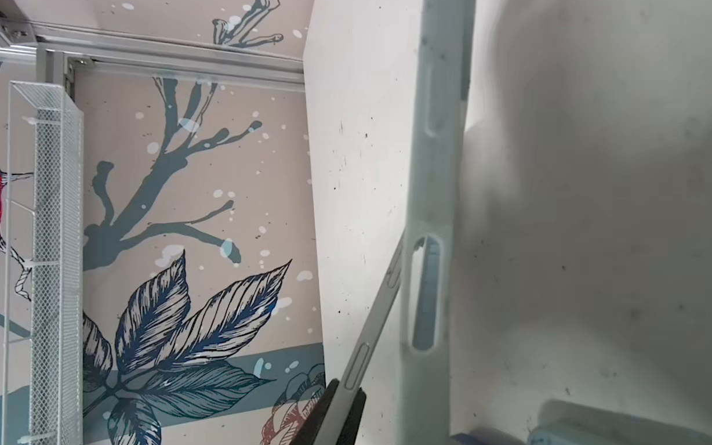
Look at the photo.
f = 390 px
Q: What's the depth of the spot at pixel (x=531, y=443) in this frame? (in cm) Number only.
A: 13.6
Q: Based on this photo, what's the distance between the spot at pixel (x=128, y=86) and the spot at pixel (x=246, y=208)? (in cm) Number only.
A: 24.9
Q: Camera distance of the spot at pixel (x=247, y=339)? (in cm) Number only.
A: 68.2
Q: the depth at the spot at pixel (x=65, y=28)? (in cm) Number only.
A: 67.2
